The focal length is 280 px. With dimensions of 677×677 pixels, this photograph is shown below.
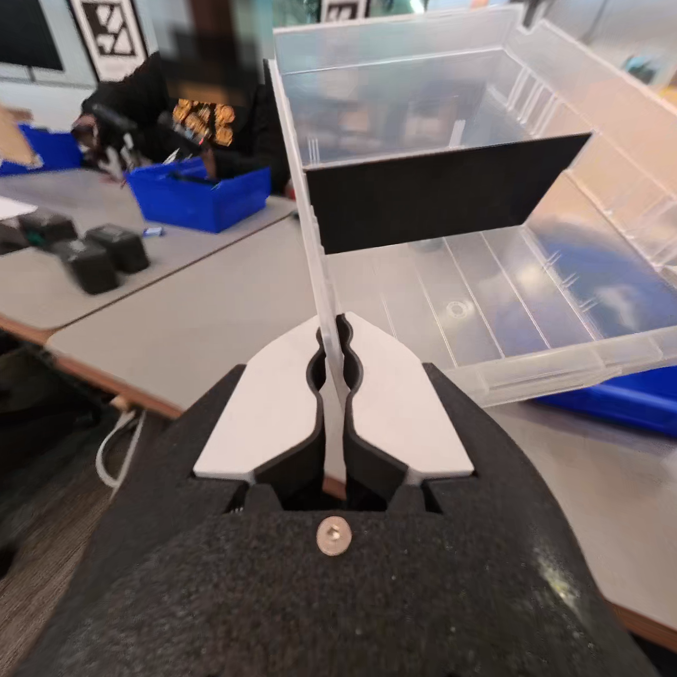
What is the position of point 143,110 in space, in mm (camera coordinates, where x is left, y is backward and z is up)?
(714, -1040, 834)

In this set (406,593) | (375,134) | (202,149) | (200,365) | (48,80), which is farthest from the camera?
(48,80)

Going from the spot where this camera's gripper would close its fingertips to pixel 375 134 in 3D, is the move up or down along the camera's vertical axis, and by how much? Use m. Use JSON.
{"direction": "up", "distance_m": 0.193}

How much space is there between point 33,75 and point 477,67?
16.182ft

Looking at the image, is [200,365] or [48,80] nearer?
[200,365]

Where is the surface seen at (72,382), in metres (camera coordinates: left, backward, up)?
(1.089, -1.161, -0.179)

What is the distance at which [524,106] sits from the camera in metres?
0.24

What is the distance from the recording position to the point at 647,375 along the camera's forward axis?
0.38 m

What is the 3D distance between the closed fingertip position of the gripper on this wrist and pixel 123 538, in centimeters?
10.9

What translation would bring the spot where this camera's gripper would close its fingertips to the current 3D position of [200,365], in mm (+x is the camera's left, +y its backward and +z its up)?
(156, -183, -41)

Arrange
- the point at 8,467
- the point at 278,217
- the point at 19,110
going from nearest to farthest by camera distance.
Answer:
the point at 278,217, the point at 8,467, the point at 19,110

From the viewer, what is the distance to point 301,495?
0.25m

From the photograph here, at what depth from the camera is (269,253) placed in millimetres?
573

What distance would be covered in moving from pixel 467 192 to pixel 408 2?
6.65 meters

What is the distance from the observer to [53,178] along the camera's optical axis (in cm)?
86.4

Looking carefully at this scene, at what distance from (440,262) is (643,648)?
31.2 centimetres

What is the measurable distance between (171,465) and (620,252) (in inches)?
10.63

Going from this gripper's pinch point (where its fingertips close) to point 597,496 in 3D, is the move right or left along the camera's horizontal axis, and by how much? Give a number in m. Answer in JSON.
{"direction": "right", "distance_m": 0.230}

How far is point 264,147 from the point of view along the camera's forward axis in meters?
1.03

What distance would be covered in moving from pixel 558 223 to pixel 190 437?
11.13 inches

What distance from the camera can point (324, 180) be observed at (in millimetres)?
181

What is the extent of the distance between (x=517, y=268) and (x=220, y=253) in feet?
1.68

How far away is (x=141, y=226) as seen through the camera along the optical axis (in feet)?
2.11

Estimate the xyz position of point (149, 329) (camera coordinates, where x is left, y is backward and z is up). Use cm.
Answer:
(24.1, -36.3, 1.2)

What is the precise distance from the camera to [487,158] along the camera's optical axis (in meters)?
0.19

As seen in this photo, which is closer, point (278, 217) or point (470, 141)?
point (470, 141)

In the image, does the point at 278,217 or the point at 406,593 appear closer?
the point at 406,593
